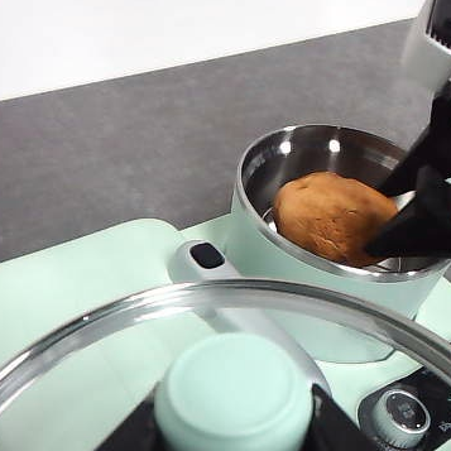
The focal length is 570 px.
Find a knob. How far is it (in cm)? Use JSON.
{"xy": [399, 417], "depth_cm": 34.7}
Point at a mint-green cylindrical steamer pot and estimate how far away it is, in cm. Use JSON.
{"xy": [293, 152], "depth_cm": 42.7}
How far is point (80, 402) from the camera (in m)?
0.31
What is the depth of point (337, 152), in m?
0.44
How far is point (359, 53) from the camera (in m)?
0.85
